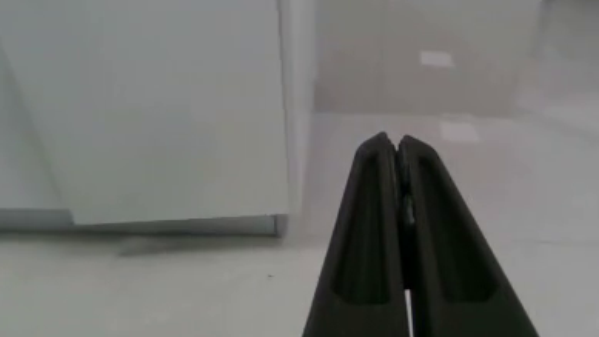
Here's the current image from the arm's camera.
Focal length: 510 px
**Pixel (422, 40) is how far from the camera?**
1327 millimeters

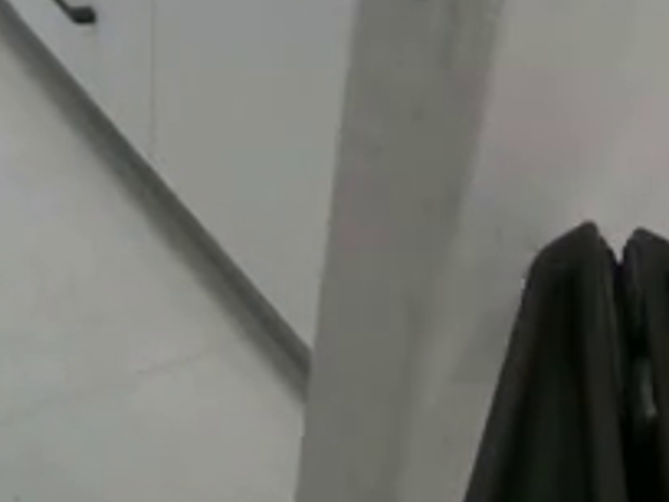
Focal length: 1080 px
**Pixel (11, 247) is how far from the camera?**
1209 millimeters

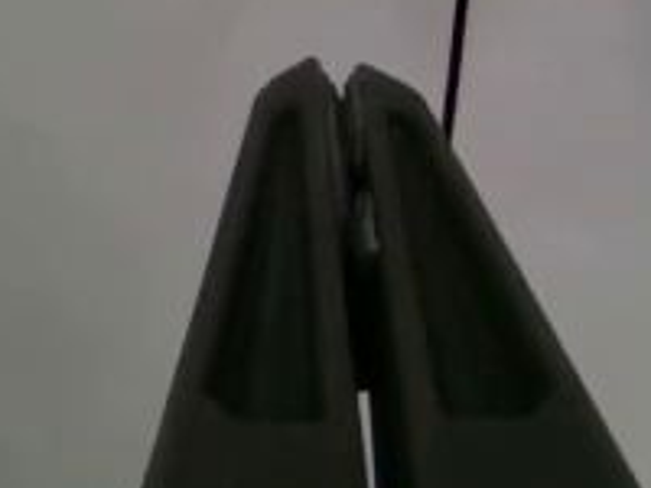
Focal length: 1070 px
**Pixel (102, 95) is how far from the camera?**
427 millimeters

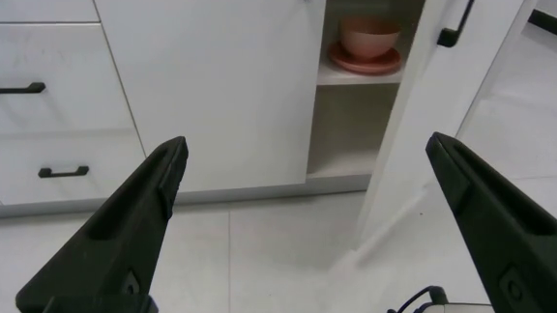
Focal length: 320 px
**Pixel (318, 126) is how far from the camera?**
1001 millimeters

